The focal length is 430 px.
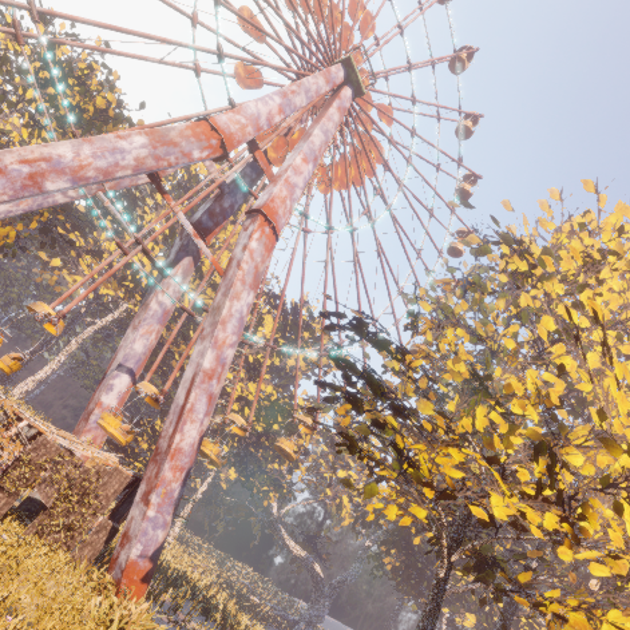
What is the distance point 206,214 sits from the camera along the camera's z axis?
24.0 m

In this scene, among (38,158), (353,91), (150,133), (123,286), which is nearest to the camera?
(38,158)

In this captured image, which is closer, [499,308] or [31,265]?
[499,308]

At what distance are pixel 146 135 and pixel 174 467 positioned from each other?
473 inches

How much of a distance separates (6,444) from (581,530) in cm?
1652

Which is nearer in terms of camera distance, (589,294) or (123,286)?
(589,294)

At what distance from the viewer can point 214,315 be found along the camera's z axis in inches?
707

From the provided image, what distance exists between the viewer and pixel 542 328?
36.1ft

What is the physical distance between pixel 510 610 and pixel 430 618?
1809 cm

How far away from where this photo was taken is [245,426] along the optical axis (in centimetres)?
2260

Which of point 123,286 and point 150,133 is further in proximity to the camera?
point 123,286

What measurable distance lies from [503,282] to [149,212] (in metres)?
48.3

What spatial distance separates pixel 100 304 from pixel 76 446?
41.9 meters

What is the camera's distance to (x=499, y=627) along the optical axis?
2453 cm

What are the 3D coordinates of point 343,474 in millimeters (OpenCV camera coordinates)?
(3331, 19368, 51219)

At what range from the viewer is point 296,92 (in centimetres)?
2156

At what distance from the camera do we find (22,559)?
1147cm

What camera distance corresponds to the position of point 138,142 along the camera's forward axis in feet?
48.6

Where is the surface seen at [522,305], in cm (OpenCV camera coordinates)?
(648, -26, 1369)

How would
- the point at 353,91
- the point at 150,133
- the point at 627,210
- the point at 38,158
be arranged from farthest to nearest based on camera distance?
the point at 353,91, the point at 150,133, the point at 627,210, the point at 38,158

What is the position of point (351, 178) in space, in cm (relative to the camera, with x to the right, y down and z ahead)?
(227, -874, 2810)

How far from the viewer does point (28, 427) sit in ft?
58.1

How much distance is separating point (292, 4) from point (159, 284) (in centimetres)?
1654
